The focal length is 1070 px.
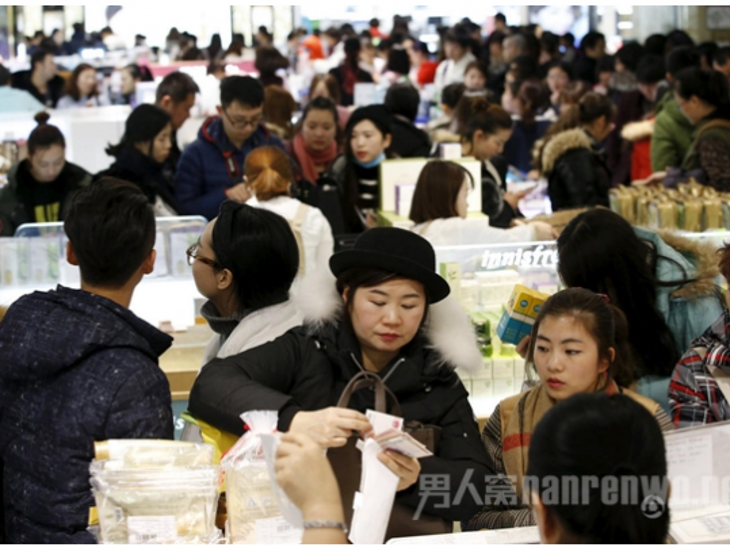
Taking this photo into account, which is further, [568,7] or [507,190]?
[568,7]

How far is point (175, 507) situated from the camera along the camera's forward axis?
2.34 meters

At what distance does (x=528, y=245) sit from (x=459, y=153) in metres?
1.96

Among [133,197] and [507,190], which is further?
[507,190]

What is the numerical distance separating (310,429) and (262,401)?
0.31m

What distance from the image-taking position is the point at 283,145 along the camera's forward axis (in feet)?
22.0

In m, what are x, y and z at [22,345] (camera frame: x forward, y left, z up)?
(2.42, 0.78, -0.16)

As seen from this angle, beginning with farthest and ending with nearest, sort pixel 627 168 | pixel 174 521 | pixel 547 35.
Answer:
pixel 547 35 → pixel 627 168 → pixel 174 521

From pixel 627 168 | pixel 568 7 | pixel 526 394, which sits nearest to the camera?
pixel 526 394

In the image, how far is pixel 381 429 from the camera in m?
2.16

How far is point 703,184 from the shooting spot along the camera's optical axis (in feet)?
20.6

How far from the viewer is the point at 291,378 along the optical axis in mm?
2786

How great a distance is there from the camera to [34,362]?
2.40 m

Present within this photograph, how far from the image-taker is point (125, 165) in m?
5.89

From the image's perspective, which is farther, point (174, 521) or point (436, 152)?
point (436, 152)

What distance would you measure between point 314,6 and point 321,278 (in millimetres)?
21722

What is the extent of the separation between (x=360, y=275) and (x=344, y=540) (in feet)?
3.27

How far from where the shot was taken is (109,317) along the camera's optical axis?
8.02 ft

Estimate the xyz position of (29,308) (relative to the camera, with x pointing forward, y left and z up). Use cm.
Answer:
(249, 78, -8)

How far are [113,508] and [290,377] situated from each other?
63cm

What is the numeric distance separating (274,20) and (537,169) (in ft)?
55.4

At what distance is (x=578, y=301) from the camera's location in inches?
113

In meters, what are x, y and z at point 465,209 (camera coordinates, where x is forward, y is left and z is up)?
(5.37, -0.50, 0.32)
